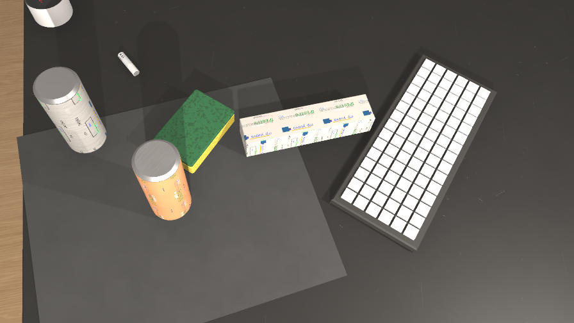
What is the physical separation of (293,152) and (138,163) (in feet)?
0.80

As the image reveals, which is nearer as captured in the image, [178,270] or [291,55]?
[178,270]

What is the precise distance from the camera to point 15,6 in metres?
1.92

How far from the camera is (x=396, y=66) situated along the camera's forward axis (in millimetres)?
800

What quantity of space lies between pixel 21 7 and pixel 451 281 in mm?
1922

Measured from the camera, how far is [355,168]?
0.70 m

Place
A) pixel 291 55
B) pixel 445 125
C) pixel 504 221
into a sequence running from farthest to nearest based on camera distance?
pixel 291 55 > pixel 445 125 > pixel 504 221

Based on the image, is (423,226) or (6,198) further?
(6,198)

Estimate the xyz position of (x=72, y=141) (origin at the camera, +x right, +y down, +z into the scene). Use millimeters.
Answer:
(-284, -26, 659)

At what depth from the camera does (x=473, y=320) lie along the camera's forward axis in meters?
0.63

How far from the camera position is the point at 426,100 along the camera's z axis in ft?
2.48

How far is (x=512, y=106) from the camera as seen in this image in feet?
2.57

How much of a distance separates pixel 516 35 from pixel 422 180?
34.9cm

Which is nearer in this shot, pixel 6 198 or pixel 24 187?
pixel 24 187

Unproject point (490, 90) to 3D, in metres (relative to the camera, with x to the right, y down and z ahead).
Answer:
(0.317, -0.110, 0.775)

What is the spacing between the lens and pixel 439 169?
0.70 m

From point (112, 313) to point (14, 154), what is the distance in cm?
127.0

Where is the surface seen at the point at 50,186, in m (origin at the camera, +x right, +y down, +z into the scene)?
(-0.317, 0.033, 0.668)

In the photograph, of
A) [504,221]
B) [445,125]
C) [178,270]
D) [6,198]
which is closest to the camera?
[178,270]

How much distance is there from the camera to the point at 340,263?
25.61 inches

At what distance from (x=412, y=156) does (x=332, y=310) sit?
24.7 centimetres

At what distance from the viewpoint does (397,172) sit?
2.290ft

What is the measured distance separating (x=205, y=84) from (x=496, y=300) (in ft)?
1.67
